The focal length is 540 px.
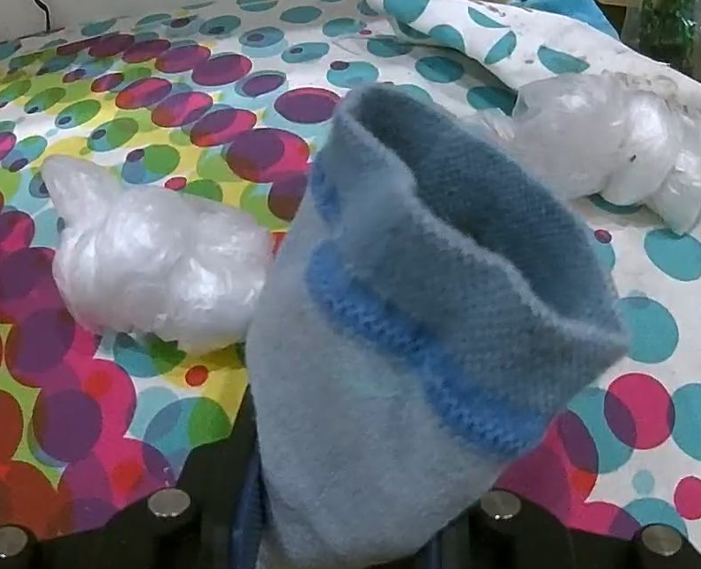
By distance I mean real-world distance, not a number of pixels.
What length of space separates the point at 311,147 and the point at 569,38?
119mm

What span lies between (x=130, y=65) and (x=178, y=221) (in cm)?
17.8

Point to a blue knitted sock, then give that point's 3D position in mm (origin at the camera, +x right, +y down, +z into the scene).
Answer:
(430,336), at (9, 6, 60)

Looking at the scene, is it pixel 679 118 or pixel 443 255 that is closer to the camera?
pixel 443 255

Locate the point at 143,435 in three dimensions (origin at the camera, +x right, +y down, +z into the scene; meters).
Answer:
(-0.055, 0.041, 0.133)

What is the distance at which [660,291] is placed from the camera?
0.158 metres

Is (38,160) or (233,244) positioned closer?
(233,244)

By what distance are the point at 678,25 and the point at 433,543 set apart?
277mm

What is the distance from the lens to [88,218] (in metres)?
0.132

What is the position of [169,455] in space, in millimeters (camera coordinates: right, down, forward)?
(-46, 45, 129)

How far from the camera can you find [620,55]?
187 millimetres

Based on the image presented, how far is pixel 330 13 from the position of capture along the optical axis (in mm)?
284

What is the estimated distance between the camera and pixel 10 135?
0.739ft

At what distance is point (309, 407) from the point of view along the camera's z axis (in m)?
0.075

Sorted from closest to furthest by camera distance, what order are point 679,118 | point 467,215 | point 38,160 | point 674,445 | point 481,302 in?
1. point 481,302
2. point 467,215
3. point 674,445
4. point 679,118
5. point 38,160

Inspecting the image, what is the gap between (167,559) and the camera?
71 millimetres

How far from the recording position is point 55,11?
11.44 inches

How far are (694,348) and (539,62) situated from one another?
12.6cm
